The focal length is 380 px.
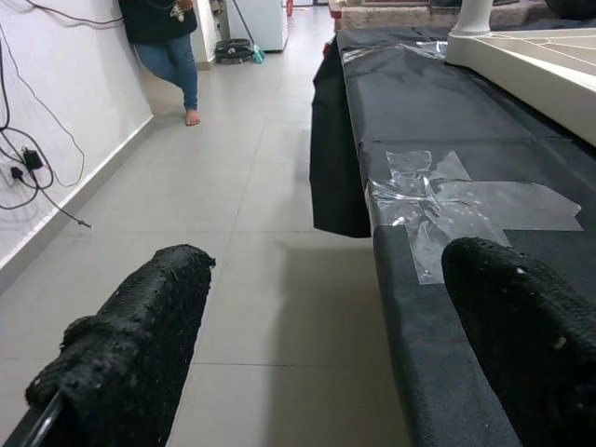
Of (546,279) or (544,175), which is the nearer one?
(546,279)

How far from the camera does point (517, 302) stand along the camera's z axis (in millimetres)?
69

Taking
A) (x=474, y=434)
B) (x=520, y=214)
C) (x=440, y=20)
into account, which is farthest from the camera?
(x=440, y=20)

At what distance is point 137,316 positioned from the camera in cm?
6.4

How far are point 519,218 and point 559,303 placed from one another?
172 millimetres

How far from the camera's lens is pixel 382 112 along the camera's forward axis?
1.176ft

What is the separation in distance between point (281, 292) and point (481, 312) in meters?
0.94

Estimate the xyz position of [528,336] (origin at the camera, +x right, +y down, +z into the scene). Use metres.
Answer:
(0.042, 0.020, 0.066)

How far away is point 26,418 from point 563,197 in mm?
272

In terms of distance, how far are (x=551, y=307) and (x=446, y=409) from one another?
84 mm

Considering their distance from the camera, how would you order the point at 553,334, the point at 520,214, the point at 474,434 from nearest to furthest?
1. the point at 553,334
2. the point at 474,434
3. the point at 520,214

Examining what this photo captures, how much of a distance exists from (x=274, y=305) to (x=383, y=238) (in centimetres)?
79.0

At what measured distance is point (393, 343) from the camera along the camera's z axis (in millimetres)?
160

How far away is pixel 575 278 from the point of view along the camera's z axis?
6.74 inches

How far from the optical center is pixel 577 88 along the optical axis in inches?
11.44

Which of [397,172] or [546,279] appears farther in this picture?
[397,172]

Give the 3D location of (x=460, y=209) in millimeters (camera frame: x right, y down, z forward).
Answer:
(100, -9, 225)

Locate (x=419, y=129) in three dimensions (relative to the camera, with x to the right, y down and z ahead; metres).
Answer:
(0.107, -0.081, 0.321)

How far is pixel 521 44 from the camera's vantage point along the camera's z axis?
1.389 ft

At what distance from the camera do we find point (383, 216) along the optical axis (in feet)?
0.73

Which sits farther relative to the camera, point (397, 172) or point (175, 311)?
point (397, 172)

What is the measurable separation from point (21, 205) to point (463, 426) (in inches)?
53.35

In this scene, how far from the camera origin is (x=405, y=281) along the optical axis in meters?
0.18
